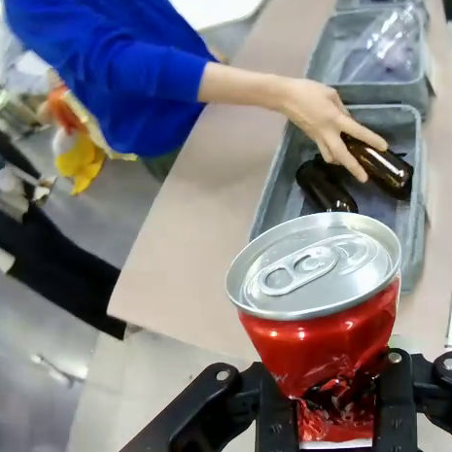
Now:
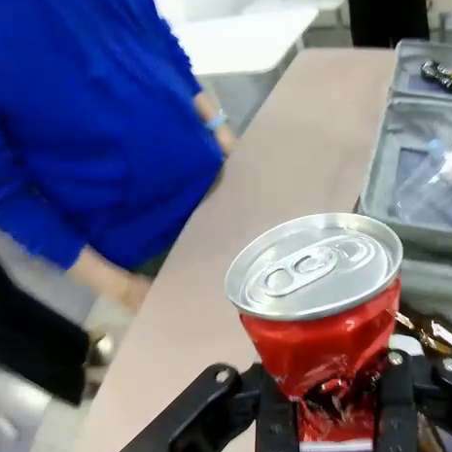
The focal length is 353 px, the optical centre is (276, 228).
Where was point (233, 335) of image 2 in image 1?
[225, 189]
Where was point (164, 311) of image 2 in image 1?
[176, 187]
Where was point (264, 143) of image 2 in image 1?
[245, 67]
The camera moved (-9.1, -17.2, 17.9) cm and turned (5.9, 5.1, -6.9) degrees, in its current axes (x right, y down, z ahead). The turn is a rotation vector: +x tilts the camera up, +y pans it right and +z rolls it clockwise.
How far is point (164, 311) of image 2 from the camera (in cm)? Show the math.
Match in image 1: (176, 187)
Lens distortion: too large to triangulate
Depth ≈ 52.1 cm
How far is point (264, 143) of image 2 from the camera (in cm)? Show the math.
Match in image 1: (245, 67)
Lens distortion: too large to triangulate
Depth ≈ 73.1 cm
